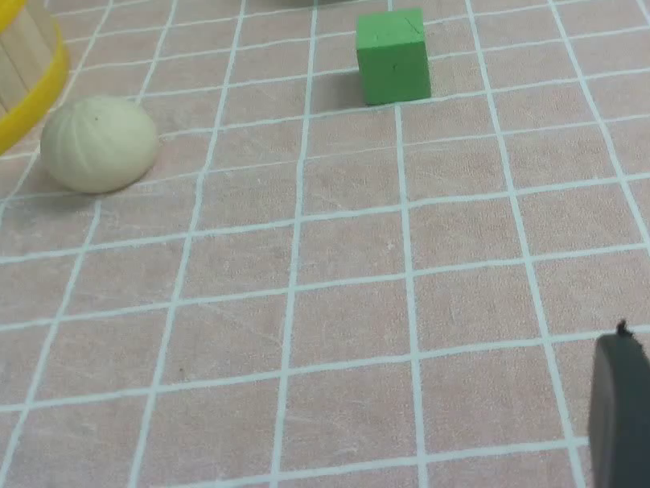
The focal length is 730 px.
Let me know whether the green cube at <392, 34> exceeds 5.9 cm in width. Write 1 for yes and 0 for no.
0
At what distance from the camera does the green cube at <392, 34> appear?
37.5 cm, roughly.
